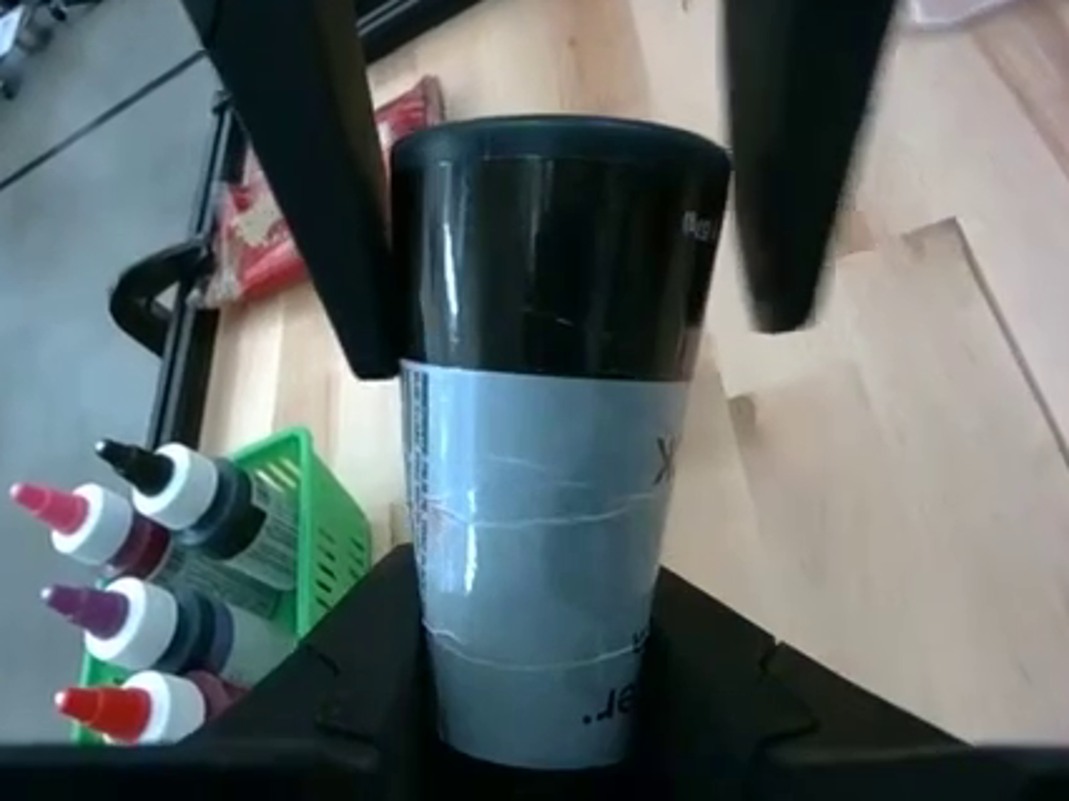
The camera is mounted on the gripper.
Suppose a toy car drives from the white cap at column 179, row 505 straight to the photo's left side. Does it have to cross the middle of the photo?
No.
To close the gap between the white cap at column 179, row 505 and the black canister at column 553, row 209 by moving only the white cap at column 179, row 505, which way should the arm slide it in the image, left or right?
Right.
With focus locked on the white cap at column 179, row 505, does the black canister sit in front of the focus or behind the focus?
In front of the focus.
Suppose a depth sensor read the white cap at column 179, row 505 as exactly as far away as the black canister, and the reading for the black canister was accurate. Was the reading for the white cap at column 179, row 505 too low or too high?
Too low.
